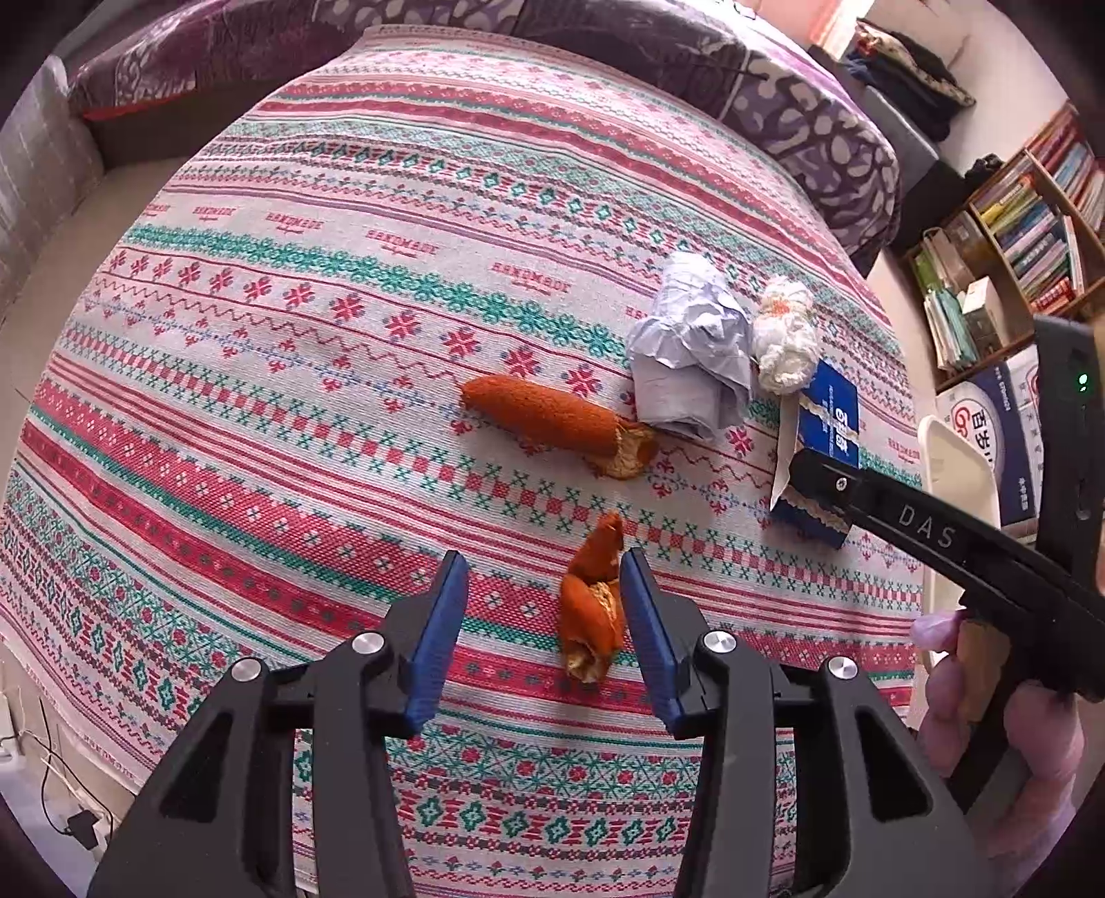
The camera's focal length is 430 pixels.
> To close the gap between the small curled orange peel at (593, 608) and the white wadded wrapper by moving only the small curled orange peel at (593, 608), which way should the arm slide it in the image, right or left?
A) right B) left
A
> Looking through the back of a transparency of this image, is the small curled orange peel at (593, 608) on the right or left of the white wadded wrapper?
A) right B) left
A
